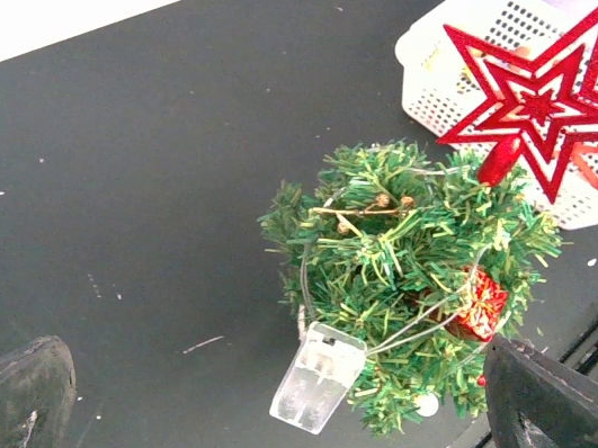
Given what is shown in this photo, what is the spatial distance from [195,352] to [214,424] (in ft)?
0.229

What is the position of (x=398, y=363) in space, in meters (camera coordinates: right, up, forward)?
(0.053, -0.074, 0.241)

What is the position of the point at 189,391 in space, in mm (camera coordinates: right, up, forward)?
(-105, -161, 426)

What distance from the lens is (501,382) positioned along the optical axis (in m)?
0.090

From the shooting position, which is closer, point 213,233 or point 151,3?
point 213,233

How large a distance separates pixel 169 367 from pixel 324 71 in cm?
45.8

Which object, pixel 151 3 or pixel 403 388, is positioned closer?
pixel 403 388

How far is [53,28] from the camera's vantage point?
58.8cm

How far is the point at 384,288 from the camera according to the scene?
0.241m

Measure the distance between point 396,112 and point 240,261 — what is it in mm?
319

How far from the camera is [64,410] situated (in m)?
0.091

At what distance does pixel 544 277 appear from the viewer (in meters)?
0.543

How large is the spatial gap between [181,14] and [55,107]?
247 millimetres

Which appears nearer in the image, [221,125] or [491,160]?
[491,160]

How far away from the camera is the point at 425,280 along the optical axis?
21.9 centimetres

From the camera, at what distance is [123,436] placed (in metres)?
0.400

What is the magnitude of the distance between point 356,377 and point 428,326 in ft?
0.148

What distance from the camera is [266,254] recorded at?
19.80 inches

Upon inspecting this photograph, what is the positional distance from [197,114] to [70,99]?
0.552ft

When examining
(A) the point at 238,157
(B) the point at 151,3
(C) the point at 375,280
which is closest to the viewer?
(C) the point at 375,280

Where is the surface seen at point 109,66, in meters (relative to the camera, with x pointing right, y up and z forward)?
(-0.264, 0.219, 0.597)

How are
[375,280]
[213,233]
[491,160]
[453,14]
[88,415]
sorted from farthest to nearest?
[453,14] → [213,233] → [88,415] → [375,280] → [491,160]

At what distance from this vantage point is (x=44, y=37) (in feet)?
1.936
